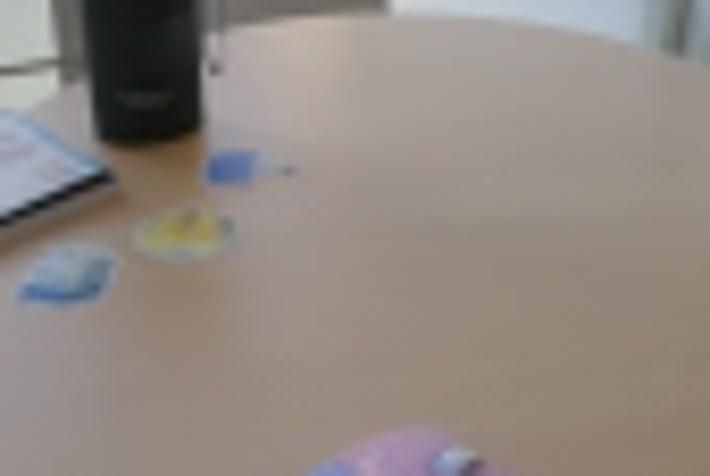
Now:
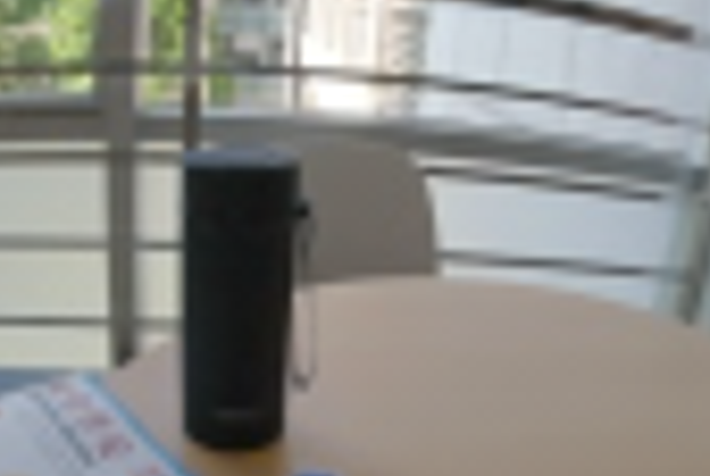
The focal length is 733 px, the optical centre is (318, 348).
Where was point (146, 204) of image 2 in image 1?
hidden
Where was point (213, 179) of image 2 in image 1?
out of view
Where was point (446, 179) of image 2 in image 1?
out of view
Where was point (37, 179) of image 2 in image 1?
out of view
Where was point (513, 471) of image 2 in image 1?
[461, 145]
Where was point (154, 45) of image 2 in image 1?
out of view
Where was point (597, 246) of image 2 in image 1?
[566, 31]
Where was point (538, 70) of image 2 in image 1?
out of view
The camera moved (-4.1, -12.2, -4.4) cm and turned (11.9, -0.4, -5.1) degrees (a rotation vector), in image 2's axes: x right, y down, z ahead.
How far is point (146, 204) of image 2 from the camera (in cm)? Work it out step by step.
Same point in image 1: hidden, so can't triangulate
Estimated depth ≈ 165.4 cm
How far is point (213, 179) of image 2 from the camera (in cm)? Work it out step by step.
Same point in image 1: out of view, so can't triangulate
Estimated depth ≈ 46.1 cm
